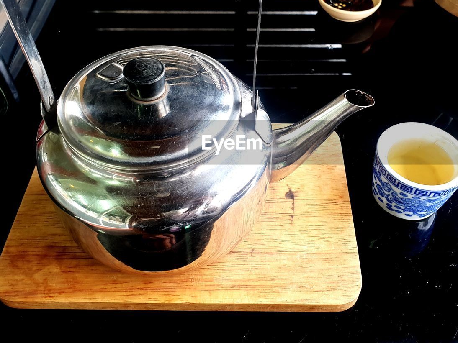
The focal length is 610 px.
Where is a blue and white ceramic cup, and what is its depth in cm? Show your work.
Pixel: (405, 189)
Opposite edges: (390, 213), (442, 130)
Size in the image = √((442 - 390)² + (213 - 130)²) = 98 px
Actual size ≈ 7.8 cm
Depth = focal length · actual size / size in the image = 610 · 7.8 / 98 = 48.6 cm
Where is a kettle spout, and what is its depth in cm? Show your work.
Pixel: (313, 132)
Opposite edges: (270, 177), (363, 92)
Size in the image = √((363 - 270)² + (177 - 92)²) = 126 px
Actual size ≈ 9.5 cm
Depth = focal length · actual size / size in the image = 610 · 9.5 / 126 = 46.0 cm
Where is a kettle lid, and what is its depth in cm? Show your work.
Pixel: (149, 108)
Opposite edges: (59, 121), (239, 94)
Size in the image = √((239 - 59)² + (121 - 94)²) = 182 px
Actual size ≈ 11.8 cm
Depth = focal length · actual size / size in the image = 610 · 11.8 / 182 = 39.5 cm
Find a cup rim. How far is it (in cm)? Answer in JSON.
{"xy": [434, 130], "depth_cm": 50.1}
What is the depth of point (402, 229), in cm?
50.4
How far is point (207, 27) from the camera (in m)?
0.669
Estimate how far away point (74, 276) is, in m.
0.449
